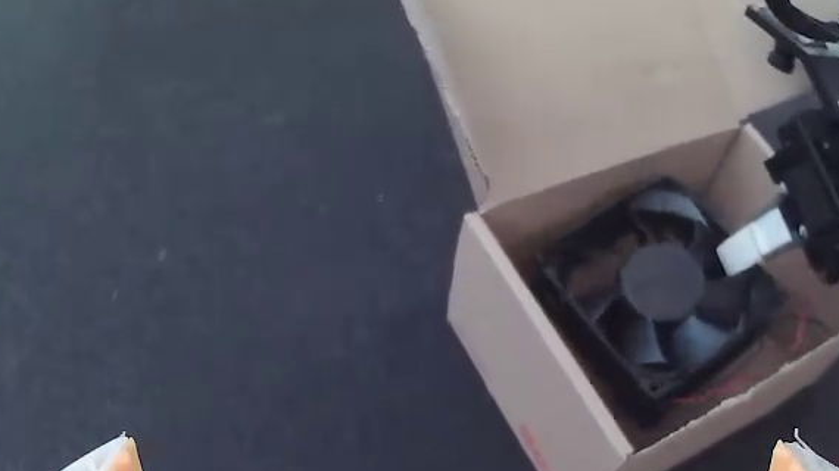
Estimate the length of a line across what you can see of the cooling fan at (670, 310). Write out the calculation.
True size ≈ 9.9 cm
Edges: (595, 217), (718, 369)
Size in the image = √((718 − 595)² + (369 − 217)²) = 196 px
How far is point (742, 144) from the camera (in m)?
0.41
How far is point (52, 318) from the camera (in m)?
0.39
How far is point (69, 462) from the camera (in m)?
0.36
